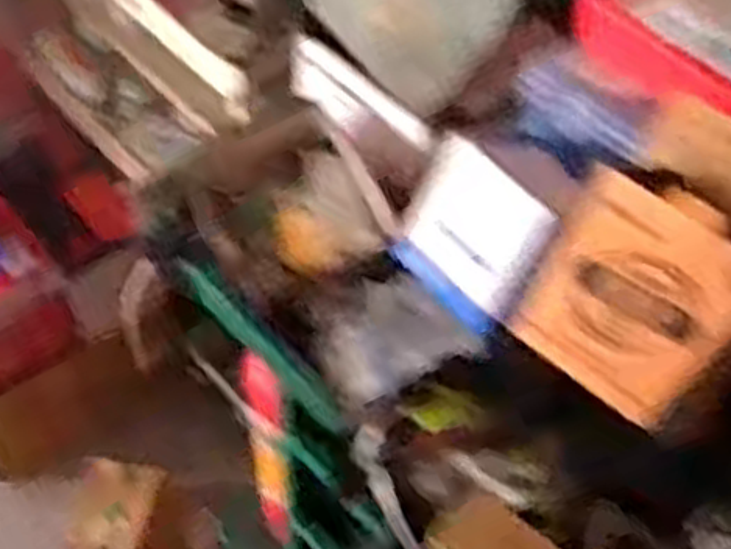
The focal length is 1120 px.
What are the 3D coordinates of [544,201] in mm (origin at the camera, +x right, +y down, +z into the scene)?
(129, -52, 823)

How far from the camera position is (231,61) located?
3.752ft

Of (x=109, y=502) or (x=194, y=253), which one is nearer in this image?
(x=194, y=253)

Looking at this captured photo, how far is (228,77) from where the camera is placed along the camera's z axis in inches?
44.57

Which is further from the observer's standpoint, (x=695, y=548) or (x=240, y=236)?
(x=240, y=236)

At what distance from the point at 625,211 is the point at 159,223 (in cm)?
44.9

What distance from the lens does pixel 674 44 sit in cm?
85.7

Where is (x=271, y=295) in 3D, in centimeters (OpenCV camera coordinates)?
(-8.0, 1.8, 95.3)

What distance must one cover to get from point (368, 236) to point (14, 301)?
2.496ft

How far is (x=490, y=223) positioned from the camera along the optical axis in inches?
33.54

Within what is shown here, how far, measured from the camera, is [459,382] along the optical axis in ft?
2.713

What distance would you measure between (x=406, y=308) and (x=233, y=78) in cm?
35.5

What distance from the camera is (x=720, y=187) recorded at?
83.0 centimetres

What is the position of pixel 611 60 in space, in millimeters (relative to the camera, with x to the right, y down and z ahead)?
(188, -163, 885)

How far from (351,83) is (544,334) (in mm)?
320

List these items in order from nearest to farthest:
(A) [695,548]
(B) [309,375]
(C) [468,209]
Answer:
(A) [695,548]
(C) [468,209]
(B) [309,375]

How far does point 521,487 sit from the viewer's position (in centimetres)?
80.0

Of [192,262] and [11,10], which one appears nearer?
[192,262]

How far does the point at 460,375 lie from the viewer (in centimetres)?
82.6

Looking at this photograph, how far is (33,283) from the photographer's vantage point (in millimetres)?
1549

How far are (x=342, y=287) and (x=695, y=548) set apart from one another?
0.343m

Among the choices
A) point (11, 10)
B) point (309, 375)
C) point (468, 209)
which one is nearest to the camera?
point (468, 209)

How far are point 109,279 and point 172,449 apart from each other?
10.48 inches
